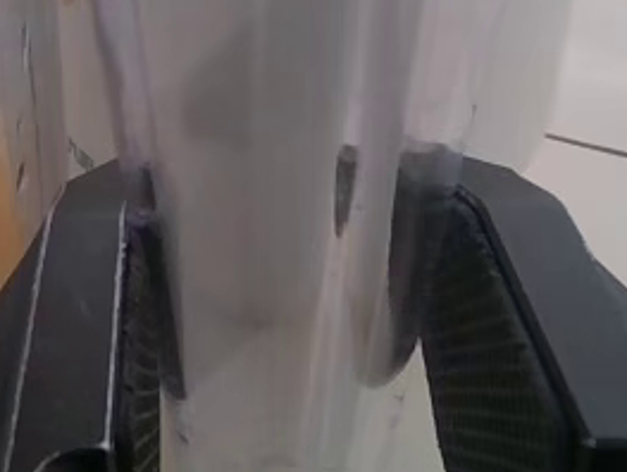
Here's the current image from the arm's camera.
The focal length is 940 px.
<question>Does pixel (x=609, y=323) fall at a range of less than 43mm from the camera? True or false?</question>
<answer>false</answer>
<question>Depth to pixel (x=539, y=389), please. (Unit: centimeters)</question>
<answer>7cm</answer>
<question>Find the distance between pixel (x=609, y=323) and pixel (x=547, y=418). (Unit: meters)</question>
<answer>0.01m</answer>
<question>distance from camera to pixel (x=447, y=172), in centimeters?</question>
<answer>8cm</answer>
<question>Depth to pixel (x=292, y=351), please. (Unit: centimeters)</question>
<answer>9cm</answer>
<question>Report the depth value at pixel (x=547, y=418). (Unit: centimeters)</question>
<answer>7cm</answer>
